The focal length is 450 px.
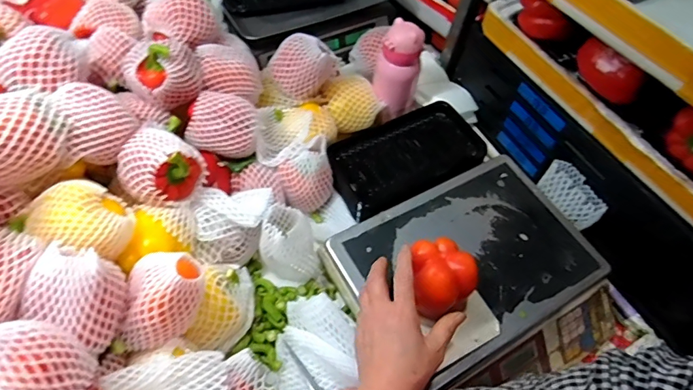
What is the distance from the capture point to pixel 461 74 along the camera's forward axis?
2.780ft

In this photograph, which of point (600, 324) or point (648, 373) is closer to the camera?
point (648, 373)

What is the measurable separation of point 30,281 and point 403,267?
14.53 inches

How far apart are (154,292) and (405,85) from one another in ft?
1.674

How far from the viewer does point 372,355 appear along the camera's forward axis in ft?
1.463

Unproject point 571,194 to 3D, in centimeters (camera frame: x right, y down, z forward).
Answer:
(33.7, -0.1, 67.0)

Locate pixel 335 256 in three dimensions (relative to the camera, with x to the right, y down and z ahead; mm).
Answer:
(-14, 81, 592)

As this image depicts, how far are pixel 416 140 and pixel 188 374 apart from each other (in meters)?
0.484

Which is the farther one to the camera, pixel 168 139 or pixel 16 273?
pixel 168 139

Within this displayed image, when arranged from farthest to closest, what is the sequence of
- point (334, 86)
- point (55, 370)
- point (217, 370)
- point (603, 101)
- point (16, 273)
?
point (334, 86) → point (603, 101) → point (217, 370) → point (16, 273) → point (55, 370)

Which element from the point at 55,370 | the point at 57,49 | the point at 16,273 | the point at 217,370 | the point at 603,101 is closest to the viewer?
the point at 55,370

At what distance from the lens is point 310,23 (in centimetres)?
86.6

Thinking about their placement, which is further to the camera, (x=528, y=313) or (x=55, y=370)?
(x=528, y=313)

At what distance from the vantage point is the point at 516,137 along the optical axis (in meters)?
0.783

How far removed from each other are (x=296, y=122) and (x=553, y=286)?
1.467ft

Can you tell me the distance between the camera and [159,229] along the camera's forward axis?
0.549 m

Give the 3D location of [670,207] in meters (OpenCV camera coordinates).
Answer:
(0.422, 0.016, 0.584)

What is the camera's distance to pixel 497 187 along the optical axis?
0.672 meters

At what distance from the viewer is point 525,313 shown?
0.570 meters

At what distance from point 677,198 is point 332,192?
0.467m

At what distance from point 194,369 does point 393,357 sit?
216 millimetres

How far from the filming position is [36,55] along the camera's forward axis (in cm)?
53.0

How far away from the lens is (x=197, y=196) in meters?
0.596
